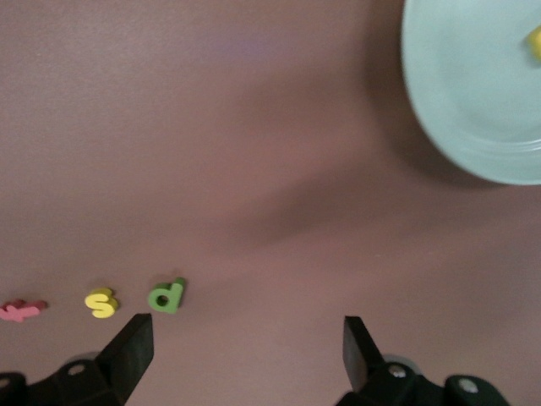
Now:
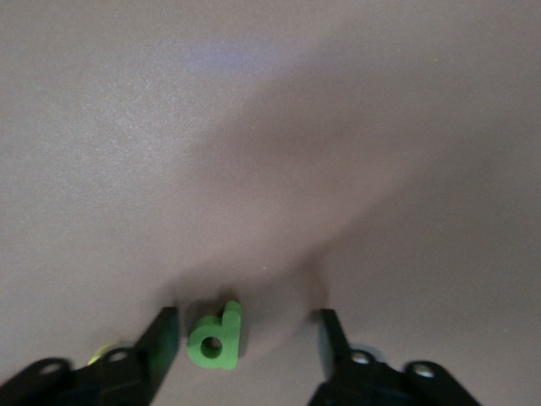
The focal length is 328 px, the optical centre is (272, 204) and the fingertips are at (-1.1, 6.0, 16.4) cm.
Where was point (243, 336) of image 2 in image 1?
[182, 296]
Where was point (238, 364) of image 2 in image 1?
[177, 311]
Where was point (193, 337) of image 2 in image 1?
[152, 294]
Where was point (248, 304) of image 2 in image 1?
[189, 280]
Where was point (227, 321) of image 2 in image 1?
[174, 288]
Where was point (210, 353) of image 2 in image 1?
[161, 303]
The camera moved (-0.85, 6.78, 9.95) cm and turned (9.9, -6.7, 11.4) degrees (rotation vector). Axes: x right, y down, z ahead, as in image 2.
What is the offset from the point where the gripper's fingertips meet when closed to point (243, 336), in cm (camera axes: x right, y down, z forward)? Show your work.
In image 1: (182, 296)
Lens distortion: small
Without the rotation = (182, 296) rotated by (-9.9, 6.7, -11.4) degrees = (244, 371)
Parallax in y = 371 - 336 = 35 px
Pixels from centre = 371 - 204 = 167 px
Depth = (focal length * move down - pixels from centre * move ahead) / parallax = (328 * 6.78 - 167 * 9.95) / 35 = (2223.84 - 1661.65) / 35 = 562.19 / 35 = 16.1 cm
Right of the camera = (x - centre x) * depth / focal length = (243 - 272) * 16.1 / 328 = -1.4 cm
Down from the camera = (y - centre y) * depth / focal length = (336 - 204) * 16.1 / 328 = 6.5 cm
Offset = (right, down, depth) - fingertips = (-1.4, 6.5, 16.1) - (-1.1, 6.0, 16.4) = (-0.3, 0.5, -0.3) cm
Between the fingers? yes
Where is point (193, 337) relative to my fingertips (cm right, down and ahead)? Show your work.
In image 1: (152, 294)
Lens distortion: small
Without the rotation = (152, 294) rotated by (-9.9, 6.7, -11.4) degrees = (213, 374)
Parallax in y = 374 - 337 = 37 px
Pixels from centre = 374 - 204 = 170 px
Depth = (focal length * move down - pixels from centre * move ahead) / parallax = (328 * 6.78 - 170 * 9.95) / 37 = (2223.84 - 1691.5) / 37 = 532.34 / 37 = 14.4 cm
Right of the camera = (x - centre x) * depth / focal length = (193 - 272) * 14.4 / 328 = -3.5 cm
Down from the camera = (y - centre y) * depth / focal length = (337 - 204) * 14.4 / 328 = 5.8 cm
Offset = (right, down, depth) - fingertips = (-3.5, 5.8, 14.4) - (-1.1, 6.0, 16.4) = (-2.4, -0.2, -2.0) cm
Between the fingers? maybe
